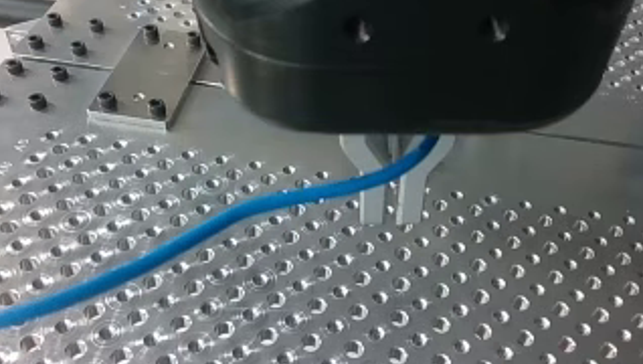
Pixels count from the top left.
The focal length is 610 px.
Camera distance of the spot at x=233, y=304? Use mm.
294 mm
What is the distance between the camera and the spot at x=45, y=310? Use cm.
27.9 cm
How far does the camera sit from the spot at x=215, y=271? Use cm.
30.6 cm
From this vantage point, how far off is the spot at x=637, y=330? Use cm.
29.8 cm
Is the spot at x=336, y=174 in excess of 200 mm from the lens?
Yes
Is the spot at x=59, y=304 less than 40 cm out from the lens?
Yes
